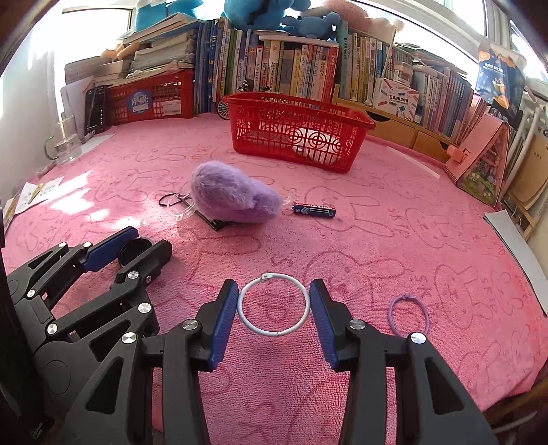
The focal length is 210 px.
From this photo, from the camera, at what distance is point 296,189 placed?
0.239 m

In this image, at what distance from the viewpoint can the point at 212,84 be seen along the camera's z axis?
1.423ft

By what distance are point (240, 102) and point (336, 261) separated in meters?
0.221

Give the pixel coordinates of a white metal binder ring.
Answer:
(274, 305)

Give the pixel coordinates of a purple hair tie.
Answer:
(408, 315)

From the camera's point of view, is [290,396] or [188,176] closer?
[290,396]

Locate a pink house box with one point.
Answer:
[483,165]

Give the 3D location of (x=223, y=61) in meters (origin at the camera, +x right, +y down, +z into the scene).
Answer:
(-0.129, -0.433, 0.397)

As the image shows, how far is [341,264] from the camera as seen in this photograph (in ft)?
0.542

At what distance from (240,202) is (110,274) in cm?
12.1

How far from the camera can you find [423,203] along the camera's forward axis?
0.880 feet

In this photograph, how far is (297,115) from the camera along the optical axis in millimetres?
236

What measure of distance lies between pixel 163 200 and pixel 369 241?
215mm

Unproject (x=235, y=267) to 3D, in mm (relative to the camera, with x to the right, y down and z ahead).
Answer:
(-28, 27, 152)

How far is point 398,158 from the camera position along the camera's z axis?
1.344ft

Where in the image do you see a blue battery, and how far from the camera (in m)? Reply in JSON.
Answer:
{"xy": [313, 209], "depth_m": 0.200}

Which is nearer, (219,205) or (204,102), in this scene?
(219,205)

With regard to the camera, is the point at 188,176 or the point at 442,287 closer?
the point at 442,287

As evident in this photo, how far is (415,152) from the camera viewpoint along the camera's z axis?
454 mm

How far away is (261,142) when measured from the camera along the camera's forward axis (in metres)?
0.279

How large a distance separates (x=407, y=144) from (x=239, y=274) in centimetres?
56.5
